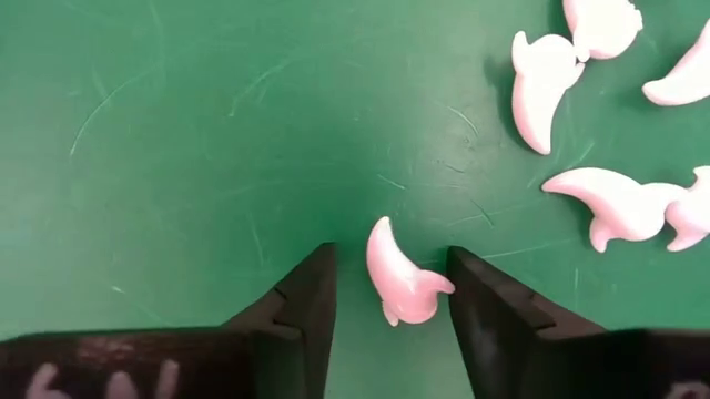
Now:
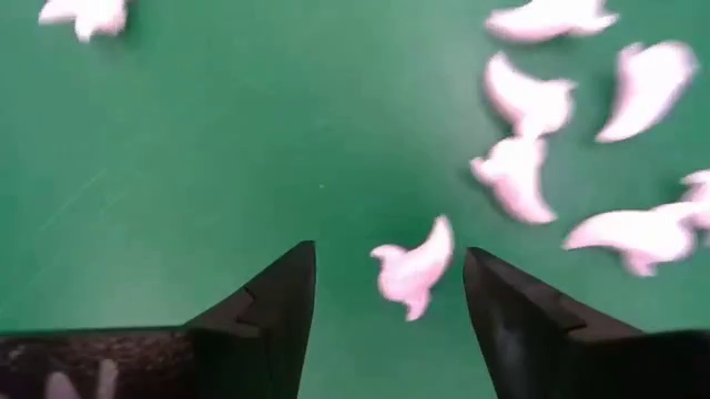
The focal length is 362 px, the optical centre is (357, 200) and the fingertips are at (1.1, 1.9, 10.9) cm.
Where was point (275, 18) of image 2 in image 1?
out of view
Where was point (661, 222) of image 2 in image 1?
[649, 199]
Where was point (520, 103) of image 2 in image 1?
[581, 11]
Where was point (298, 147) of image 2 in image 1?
out of view
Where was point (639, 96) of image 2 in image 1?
[701, 56]
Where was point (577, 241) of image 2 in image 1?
[558, 185]
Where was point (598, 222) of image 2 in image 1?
[589, 175]
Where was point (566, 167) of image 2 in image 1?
[589, 109]
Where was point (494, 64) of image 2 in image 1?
out of view
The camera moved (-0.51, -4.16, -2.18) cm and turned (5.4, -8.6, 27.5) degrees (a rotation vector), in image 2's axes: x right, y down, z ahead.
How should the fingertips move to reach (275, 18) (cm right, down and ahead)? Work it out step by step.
In image 1: out of view, so can't triangulate
Depth ≈ 13.5 cm
Right of the camera = (x − centre x) × depth / focal length = (275 − 357) × 13.5 / 362 = -3.1 cm
Down from the camera = (y − centre y) × depth / focal length = (18 − 200) × 13.5 / 362 = -6.8 cm
Offset = (right, down, depth) − fingertips = (-3.1, -6.8, 13.5) − (1.1, 1.9, 10.9) = (-4.2, -8.7, 2.6) cm
If I closed now, would that point be between the fingertips? no
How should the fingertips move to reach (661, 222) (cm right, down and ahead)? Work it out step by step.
In image 1: (649, 199)
Lens distortion: small
Corrected for the turn = (649, 199) rotated by (-5.4, 8.6, -27.5) degrees = (713, 68)
Disparity in y = 68 − 222 = -154 px
Pixels from centre = 68 − 200 = -132 px
Depth = (focal length × move down − pixels from centre × move ahead) / disparity = (362 × (-4.16) − (-132) × (-2.18)) / (-154) = (-1505.92 − 287.76) / (-154) = -1793.68 / (-154) = 11.6 cm
Right of the camera ≈ 9.9 cm
Down from the camera ≈ 0.7 cm
Offset = (right, down, depth) − fingertips = (9.9, 0.7, 11.6) − (1.1, 1.9, 10.9) = (8.8, -1.2, 0.7) cm
If I closed now, would that point be between the fingertips? no
